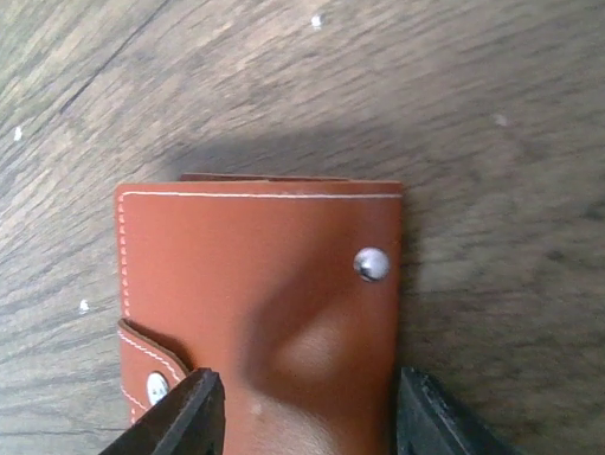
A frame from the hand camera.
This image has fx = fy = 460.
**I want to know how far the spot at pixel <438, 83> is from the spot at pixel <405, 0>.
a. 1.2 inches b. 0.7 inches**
b

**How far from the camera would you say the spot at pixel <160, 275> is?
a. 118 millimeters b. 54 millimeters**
a

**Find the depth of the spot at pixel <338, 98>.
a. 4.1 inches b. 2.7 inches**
a

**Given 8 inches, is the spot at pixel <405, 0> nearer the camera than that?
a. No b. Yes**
b

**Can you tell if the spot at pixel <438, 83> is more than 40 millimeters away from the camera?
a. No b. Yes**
b

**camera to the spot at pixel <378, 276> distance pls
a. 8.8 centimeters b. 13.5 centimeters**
a

